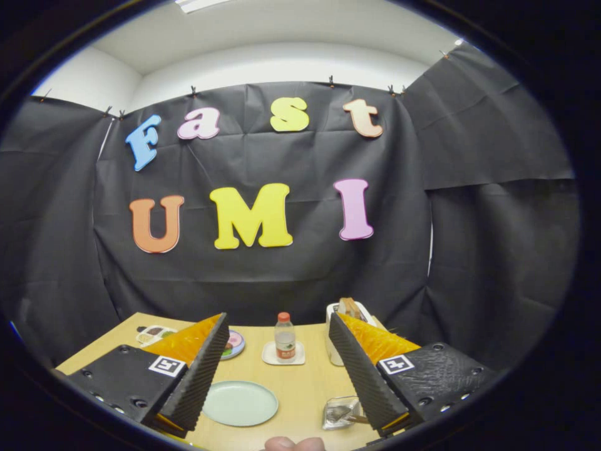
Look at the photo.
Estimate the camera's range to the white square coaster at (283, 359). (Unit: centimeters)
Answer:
45.8 centimetres
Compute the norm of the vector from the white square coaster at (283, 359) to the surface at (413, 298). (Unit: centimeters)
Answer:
72.3 centimetres
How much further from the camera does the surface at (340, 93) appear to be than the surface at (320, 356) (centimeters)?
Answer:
32.2 centimetres
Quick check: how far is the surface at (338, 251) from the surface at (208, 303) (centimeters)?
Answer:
64.1 centimetres
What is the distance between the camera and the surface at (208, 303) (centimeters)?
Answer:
78.6 centimetres
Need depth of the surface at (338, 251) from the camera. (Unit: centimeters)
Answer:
83.3 centimetres
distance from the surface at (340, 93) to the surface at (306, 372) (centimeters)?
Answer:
139.2 centimetres
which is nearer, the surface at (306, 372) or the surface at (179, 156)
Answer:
the surface at (306, 372)
